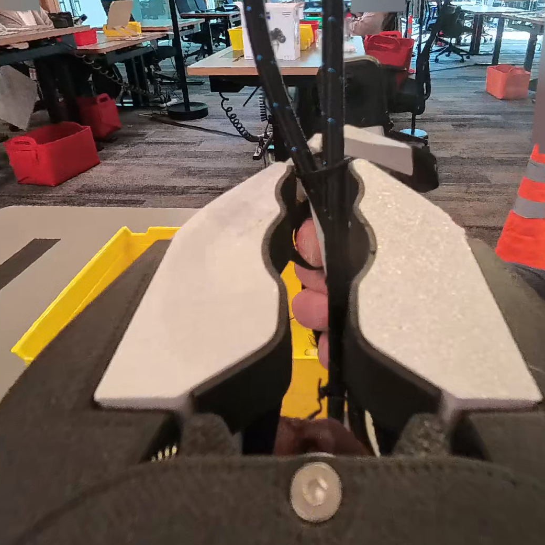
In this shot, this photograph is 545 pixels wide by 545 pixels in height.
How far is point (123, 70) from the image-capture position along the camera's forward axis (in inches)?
169.57

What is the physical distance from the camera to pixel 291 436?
182 mm

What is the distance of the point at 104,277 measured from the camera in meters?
0.530

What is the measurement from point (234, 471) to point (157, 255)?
0.049 m

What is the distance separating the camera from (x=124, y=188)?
2.611 m

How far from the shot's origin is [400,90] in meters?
2.289

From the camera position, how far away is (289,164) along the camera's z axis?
0.386ft

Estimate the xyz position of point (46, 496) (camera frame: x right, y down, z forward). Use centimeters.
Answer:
(-2.7, 2.6, 6.1)

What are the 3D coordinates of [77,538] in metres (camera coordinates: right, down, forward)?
(-0.020, 0.027, 0.054)

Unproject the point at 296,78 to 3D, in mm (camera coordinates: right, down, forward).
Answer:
(111, -817, 1640)

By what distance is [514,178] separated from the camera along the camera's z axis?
2.380m

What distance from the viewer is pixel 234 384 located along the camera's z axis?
7.1 cm

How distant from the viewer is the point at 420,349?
7.0 cm

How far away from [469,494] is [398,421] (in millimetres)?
22
